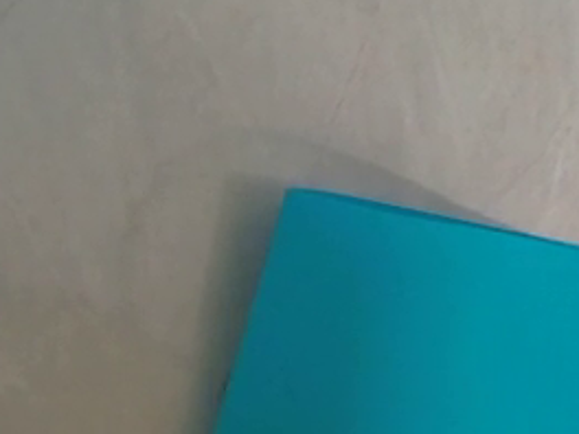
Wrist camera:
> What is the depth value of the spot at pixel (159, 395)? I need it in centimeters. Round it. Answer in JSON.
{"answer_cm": 7}
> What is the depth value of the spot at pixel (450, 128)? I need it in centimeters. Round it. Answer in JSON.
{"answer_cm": 9}
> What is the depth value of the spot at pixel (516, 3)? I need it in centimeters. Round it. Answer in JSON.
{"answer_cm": 9}
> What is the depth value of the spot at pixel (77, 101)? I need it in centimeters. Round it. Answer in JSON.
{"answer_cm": 7}
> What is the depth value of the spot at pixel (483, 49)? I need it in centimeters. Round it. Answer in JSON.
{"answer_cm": 9}
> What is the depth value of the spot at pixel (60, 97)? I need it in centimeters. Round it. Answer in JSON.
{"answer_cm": 7}
